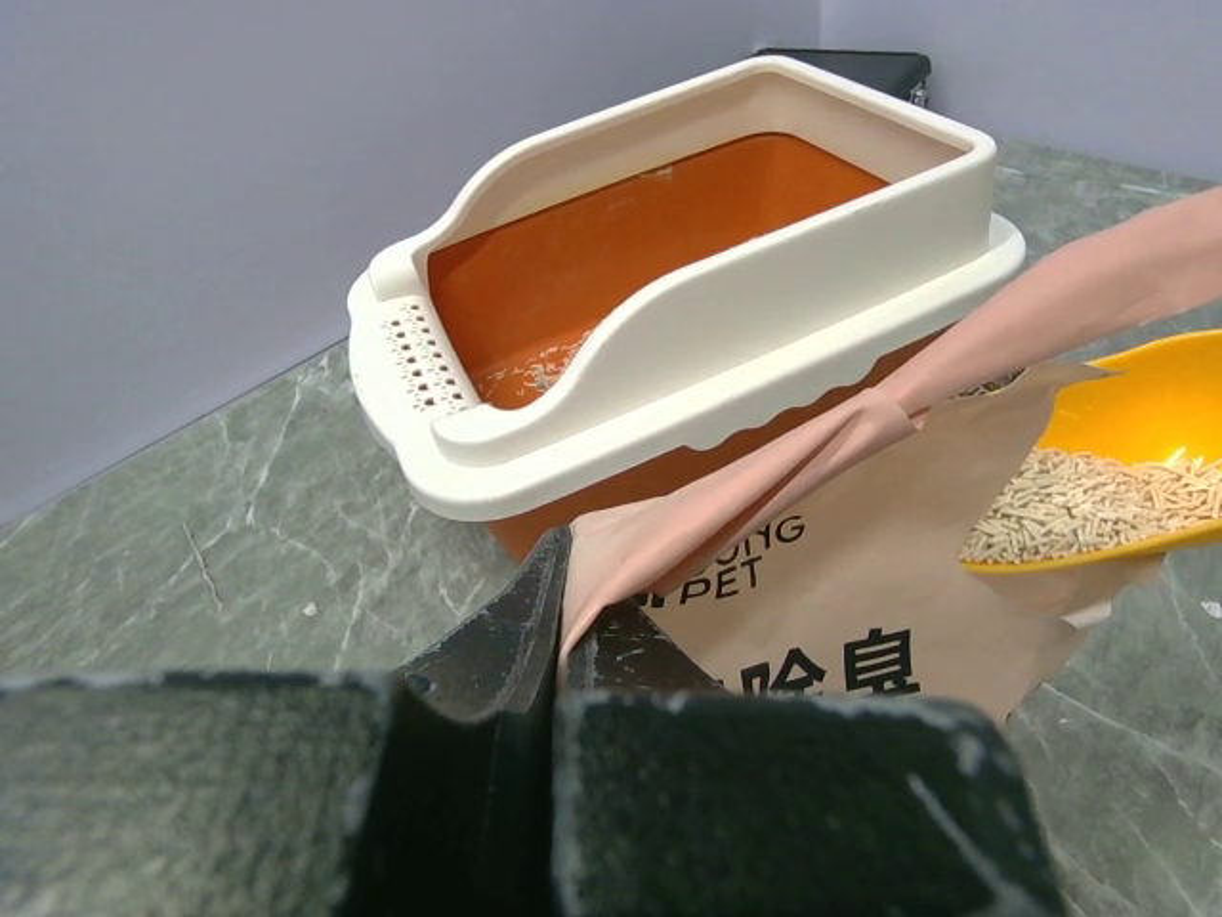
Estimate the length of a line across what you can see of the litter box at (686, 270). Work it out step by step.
Actual size ≈ 37.0 cm
Opposite edges: (373, 427), (971, 128)
Size in pixels = sqrt((971 - 373)^2 + (427 - 128)^2) = 669 px
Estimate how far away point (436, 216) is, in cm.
72.3
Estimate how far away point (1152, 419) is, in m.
0.205
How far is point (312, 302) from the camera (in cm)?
68.7
